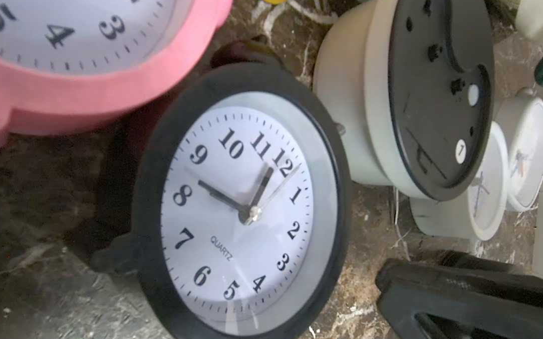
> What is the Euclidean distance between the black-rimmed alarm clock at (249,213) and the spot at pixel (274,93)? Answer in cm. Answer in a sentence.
The real-world distance between the black-rimmed alarm clock at (249,213) and the spot at pixel (274,93) is approximately 4.5 cm.
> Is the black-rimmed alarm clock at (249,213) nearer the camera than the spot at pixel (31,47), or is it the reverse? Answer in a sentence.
The nearer to the camera, of the black-rimmed alarm clock at (249,213) and the spot at pixel (31,47), is the spot at pixel (31,47).
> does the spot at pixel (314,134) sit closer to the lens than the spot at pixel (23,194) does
Nope.
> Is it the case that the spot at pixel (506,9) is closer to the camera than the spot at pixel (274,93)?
Nope.
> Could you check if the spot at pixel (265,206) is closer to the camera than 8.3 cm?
Nope.
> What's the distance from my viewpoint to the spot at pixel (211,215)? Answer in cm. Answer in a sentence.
The distance from the camera to the spot at pixel (211,215) is 12.6 cm.
